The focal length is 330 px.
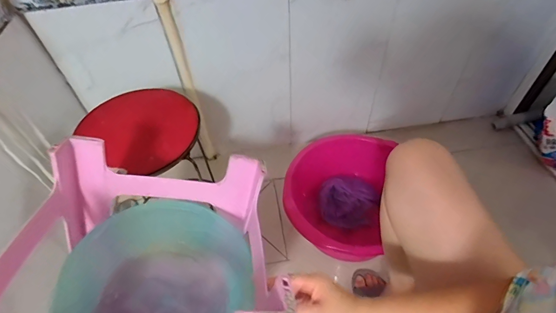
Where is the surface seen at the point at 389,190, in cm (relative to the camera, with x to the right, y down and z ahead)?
(22.0, 6.8, 64.8)

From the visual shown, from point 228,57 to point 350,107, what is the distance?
742mm

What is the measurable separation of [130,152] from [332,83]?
92.3 centimetres

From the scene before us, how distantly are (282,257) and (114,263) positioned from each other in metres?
0.566

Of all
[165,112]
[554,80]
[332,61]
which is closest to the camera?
[165,112]

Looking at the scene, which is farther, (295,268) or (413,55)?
(413,55)

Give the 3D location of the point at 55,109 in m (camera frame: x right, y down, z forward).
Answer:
(-0.609, -0.128, 0.897)

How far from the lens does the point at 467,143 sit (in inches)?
51.66

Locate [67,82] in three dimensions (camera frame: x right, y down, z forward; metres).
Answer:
(-0.618, -0.217, 0.962)

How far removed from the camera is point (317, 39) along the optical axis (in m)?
1.171

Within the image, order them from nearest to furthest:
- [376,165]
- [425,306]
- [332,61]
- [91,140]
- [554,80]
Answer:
[425,306]
[91,140]
[376,165]
[332,61]
[554,80]

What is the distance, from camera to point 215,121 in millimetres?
1190

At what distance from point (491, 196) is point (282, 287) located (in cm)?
134.3

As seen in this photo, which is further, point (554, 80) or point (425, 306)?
point (554, 80)

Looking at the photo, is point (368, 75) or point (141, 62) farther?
point (368, 75)

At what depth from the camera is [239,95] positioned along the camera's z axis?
1.115 metres

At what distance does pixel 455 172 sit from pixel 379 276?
494 mm

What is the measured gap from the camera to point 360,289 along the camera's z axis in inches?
36.28

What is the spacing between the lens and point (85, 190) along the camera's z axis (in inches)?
19.88

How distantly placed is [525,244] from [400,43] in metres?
0.950

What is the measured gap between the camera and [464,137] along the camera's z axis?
1.324 m

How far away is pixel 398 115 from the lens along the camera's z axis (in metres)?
1.758

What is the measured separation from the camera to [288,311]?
11.27 inches
